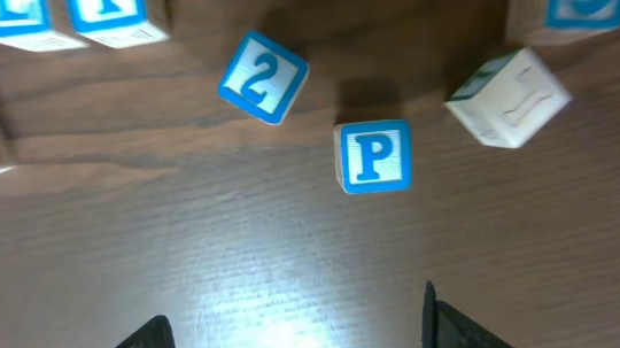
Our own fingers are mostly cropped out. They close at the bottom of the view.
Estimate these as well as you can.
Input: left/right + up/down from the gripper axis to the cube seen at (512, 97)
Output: Right by 0.092 metres; up by 0.048 metres.
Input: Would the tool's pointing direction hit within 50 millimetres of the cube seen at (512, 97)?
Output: No.
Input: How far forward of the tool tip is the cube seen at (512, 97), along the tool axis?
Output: About 0.088 metres.
